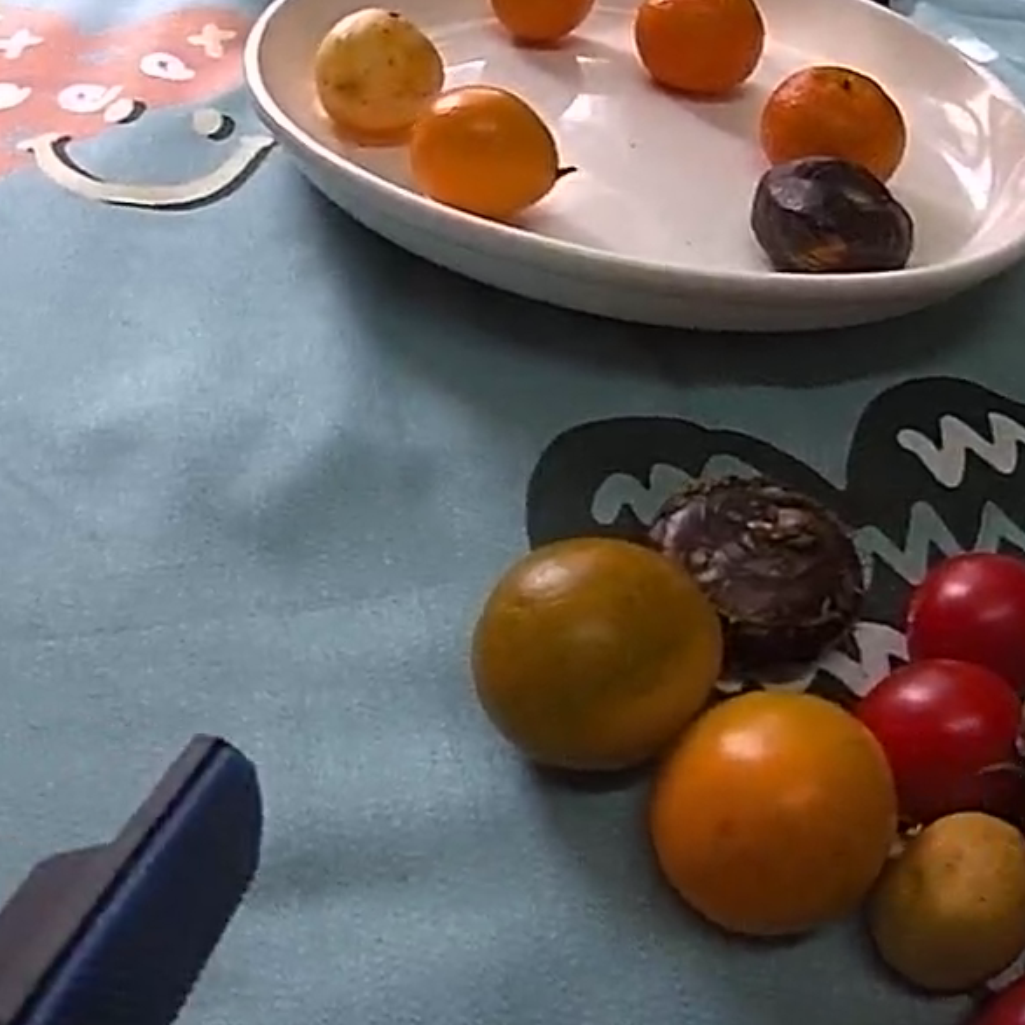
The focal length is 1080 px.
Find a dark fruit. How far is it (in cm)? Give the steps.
Location: (756, 545)
Edges: (712, 479), (824, 650)
Size in the image = √((824 - 712)² + (650 - 479)²) = 204 px
Real size ≈ 4.0 cm
Depth = focal length · real size / size in the image = 1080 · 4.0 / 204 = 21.2 cm
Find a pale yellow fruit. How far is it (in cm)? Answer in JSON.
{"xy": [961, 901], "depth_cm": 14.8}
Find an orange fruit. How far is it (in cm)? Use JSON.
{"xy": [776, 798], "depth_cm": 14.5}
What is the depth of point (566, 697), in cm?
15.8
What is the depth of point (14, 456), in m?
0.193
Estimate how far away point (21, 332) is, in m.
0.217
